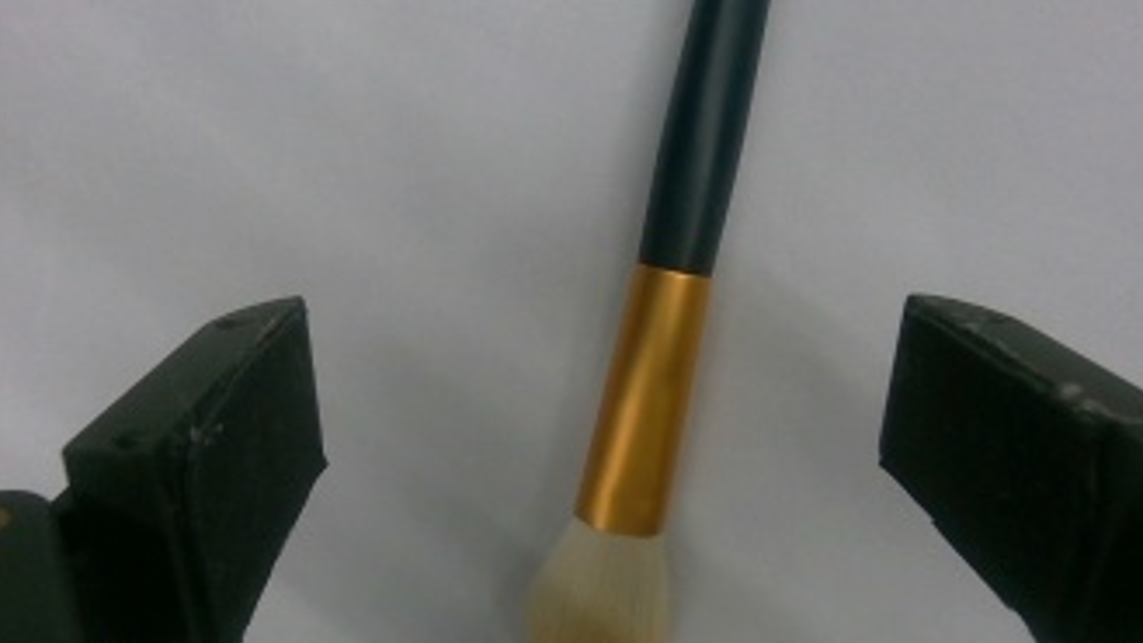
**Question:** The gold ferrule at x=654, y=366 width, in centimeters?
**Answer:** 1.4cm

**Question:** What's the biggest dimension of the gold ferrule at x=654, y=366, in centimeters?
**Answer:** 4.6cm

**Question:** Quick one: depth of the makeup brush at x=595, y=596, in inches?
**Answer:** 5.2in

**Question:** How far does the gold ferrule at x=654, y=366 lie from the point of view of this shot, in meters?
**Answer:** 0.125m

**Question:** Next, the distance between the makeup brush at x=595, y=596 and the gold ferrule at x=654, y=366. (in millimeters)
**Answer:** 41mm

